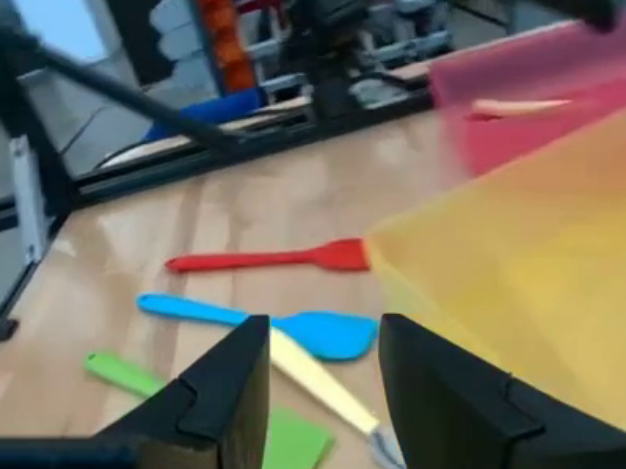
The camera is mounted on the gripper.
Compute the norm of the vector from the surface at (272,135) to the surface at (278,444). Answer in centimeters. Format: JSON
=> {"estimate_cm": 41.2}
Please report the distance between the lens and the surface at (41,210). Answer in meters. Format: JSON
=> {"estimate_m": 0.568}
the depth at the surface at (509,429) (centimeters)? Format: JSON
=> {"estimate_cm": 6.2}
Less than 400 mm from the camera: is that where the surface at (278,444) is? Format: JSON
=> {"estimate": true}
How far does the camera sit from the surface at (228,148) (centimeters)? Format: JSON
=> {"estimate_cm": 61.5}
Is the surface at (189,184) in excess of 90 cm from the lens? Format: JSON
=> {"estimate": false}
